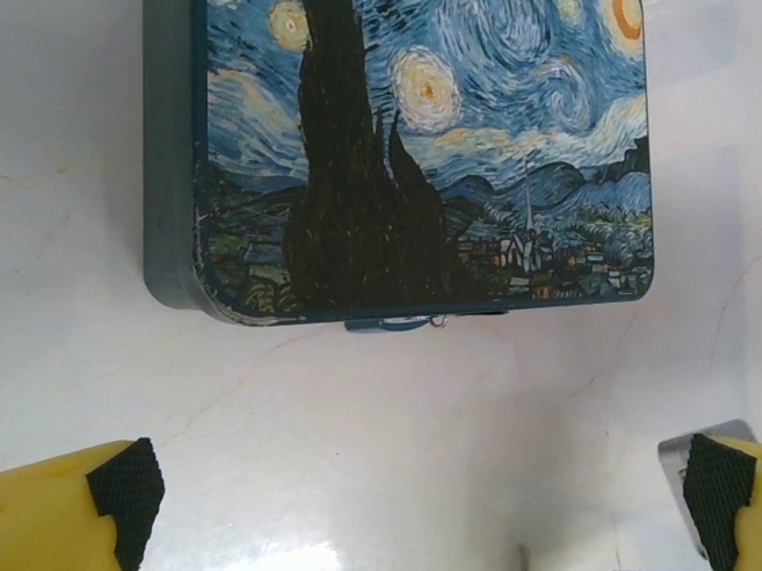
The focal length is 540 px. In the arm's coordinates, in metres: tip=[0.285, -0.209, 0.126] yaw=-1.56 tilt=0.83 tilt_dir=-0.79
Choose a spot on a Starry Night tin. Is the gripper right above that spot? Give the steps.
Starry Night tin: pixel (423, 120)
Where the gripper would land: (218, 397)
Error right in the picture ≈ 0.029 m
Error up in the picture ≈ 0.079 m
Picture right, in the arm's axes = (cos(yaw), sin(yaw)) = (cos(-1.56), sin(-1.56)) = (0.011, -1.000)
Picture up, in the arm's axes = (-sin(yaw), cos(yaw)) = (1.000, 0.011)
Move = error right × picture right + error up × picture up = 0.029 × (0.011, -1.000) + 0.079 × (1.000, 0.011) = (0.079, -0.028) m
New position = tip + move = (0.285, -0.209) + (0.079, -0.028) = (0.364, -0.237) m
Distance to move = √(0.079² + (-0.028)²) = 0.084 m
Lined up (within 0.02 m)? 0.084 ≥ 0.02, so no
